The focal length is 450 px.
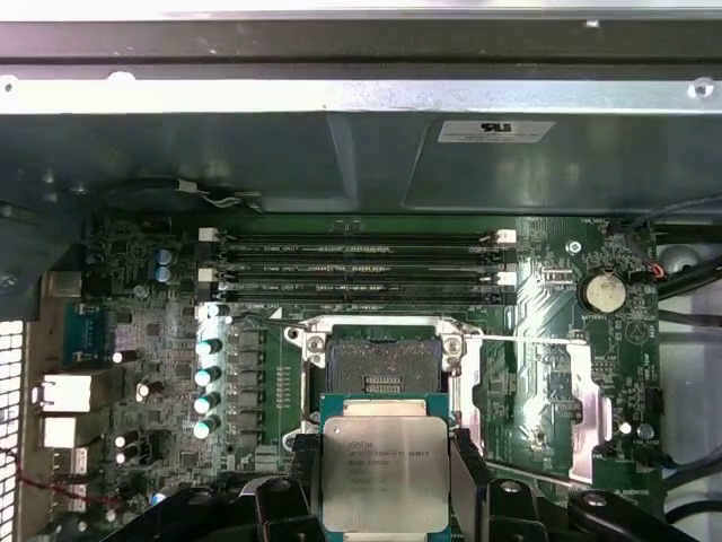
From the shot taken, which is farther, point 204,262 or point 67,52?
point 204,262

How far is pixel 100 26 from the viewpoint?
0.291ft

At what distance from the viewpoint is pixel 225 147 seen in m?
0.15

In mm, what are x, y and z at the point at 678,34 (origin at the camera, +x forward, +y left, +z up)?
(86, -62, 47)

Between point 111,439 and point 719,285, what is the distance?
34.2 centimetres

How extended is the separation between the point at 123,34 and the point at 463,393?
7.78 inches

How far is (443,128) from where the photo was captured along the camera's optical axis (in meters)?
0.12

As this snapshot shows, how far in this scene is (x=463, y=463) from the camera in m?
0.13

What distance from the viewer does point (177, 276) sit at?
0.24 m

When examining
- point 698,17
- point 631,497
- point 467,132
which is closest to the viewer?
point 698,17

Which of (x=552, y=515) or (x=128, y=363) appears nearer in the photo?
(x=552, y=515)

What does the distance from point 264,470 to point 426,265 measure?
0.443 feet

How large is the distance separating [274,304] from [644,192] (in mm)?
180

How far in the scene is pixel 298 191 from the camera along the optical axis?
0.20m

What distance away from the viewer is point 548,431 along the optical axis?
0.23 meters

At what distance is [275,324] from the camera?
0.769ft

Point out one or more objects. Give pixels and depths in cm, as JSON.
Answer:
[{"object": "cpu", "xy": [377, 475], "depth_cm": 15.0}]

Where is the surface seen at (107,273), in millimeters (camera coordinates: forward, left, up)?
(237, 134, 1)
